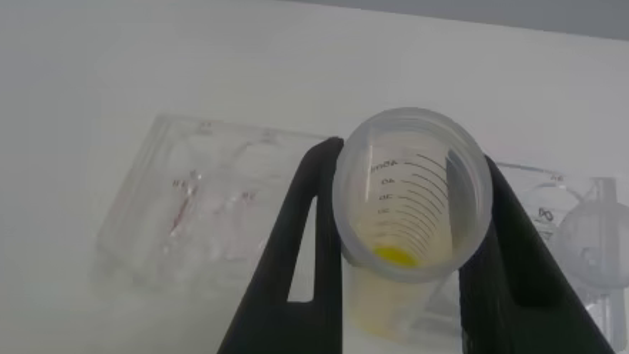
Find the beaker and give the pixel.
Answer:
[606,249]

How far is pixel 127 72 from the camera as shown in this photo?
385mm

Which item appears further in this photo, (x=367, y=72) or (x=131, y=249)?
(x=367, y=72)

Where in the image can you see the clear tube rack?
[206, 223]

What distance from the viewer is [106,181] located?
33.4cm

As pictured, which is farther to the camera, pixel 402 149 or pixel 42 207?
pixel 42 207

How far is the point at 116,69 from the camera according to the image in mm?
387

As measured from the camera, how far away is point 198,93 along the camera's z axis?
1.197ft

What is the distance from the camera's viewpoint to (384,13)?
1.274 feet

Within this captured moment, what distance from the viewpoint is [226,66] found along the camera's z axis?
377 millimetres

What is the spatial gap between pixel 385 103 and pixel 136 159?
7.23 inches

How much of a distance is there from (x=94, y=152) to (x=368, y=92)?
20.4 cm

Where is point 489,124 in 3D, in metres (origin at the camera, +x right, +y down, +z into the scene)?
(0.125, -0.037, 0.320)

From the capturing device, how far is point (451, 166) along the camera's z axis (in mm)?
99

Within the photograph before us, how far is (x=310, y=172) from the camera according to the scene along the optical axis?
0.363ft

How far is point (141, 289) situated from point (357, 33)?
0.249 meters

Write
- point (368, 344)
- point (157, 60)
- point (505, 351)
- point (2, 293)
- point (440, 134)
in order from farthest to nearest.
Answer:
point (157, 60) → point (2, 293) → point (368, 344) → point (440, 134) → point (505, 351)

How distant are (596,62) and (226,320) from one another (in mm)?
326

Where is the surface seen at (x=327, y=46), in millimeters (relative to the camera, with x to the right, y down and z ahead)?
(11, -106, 376)
